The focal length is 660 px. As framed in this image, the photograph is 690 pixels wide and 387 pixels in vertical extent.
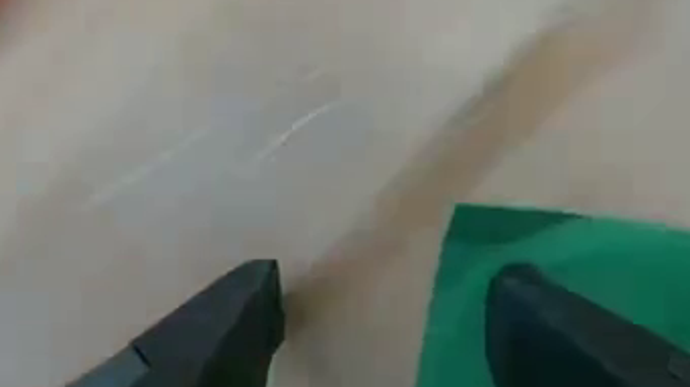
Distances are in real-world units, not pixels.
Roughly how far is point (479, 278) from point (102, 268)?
6.6 centimetres

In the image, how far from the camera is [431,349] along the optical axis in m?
0.114

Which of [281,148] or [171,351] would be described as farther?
[281,148]

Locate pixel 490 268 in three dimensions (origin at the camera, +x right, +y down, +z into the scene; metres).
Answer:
(0.024, 0.013, 0.113)

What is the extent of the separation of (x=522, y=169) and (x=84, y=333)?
0.082m

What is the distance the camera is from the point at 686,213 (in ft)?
0.370

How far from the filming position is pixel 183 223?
0.375 ft

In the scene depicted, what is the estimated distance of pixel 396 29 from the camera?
111 mm

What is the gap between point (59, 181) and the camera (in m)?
0.113

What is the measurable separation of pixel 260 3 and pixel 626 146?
6.6cm

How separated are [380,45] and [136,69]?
1.66 inches

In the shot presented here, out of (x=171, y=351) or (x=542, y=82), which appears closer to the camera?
(x=171, y=351)

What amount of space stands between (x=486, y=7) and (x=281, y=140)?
41 millimetres

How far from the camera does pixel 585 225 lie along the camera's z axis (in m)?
0.112

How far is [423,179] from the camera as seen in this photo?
11.3 cm

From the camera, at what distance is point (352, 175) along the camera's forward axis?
113 mm

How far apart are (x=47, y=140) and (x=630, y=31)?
101 mm

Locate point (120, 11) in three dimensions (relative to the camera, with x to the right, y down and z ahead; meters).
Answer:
(-0.039, -0.032, 0.111)

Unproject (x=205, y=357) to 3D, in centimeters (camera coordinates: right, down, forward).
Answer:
(-1.5, 1.8, 7.0)

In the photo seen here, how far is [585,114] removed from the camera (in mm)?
112
